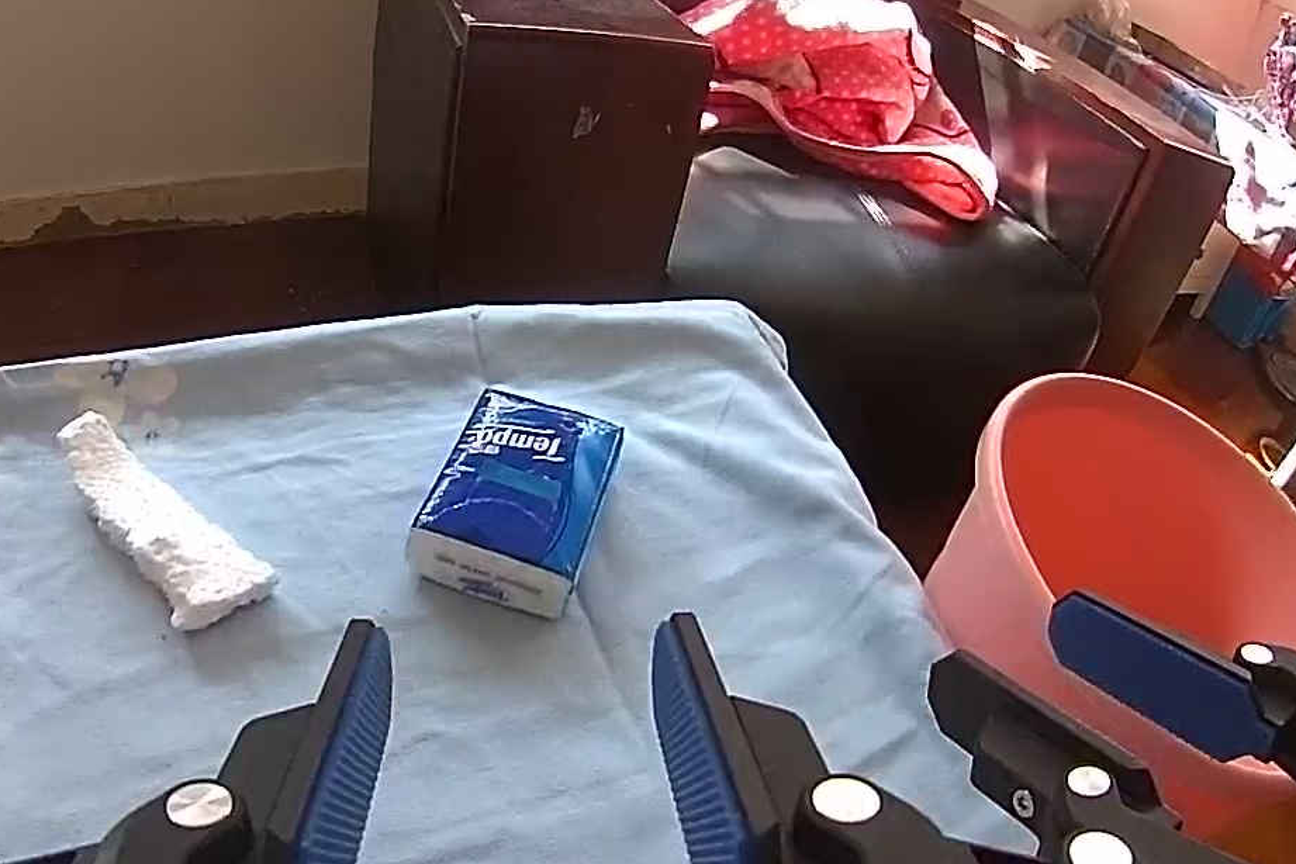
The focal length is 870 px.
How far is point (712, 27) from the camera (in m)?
0.822
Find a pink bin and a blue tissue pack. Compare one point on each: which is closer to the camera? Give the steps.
Pink bin: at (1101, 488), depth ≈ 37.6 cm
Blue tissue pack: at (507, 521), depth ≈ 26.8 cm
Compare the depths: 26.8 < 37.6
Answer: blue tissue pack
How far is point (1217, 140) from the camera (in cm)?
114.4
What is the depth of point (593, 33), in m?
0.543
